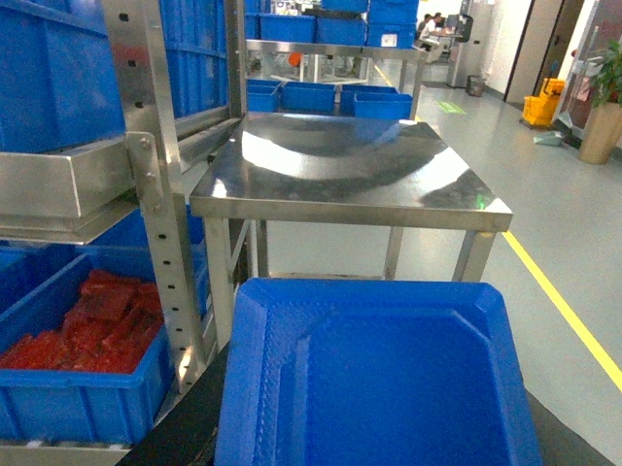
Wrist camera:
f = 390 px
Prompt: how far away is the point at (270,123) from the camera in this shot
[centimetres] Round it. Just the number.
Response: 109

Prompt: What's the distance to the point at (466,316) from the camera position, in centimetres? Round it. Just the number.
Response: 7

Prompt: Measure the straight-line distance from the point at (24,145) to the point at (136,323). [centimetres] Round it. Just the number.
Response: 58

